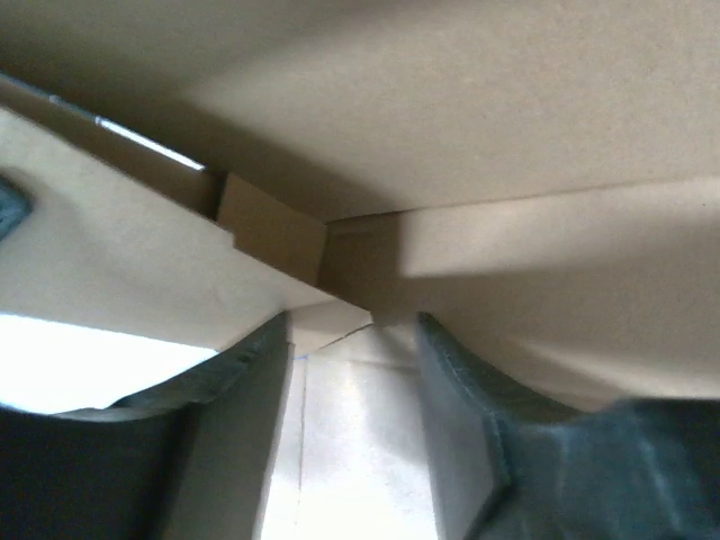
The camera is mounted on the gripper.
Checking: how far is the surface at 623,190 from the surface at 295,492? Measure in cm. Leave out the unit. 16.1
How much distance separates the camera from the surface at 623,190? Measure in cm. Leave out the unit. 12.0
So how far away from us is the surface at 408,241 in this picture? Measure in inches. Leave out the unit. 6.2
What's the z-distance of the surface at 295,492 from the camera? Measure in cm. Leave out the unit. 17.9
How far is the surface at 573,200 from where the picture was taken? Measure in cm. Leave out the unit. 12.6
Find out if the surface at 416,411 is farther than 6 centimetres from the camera yes
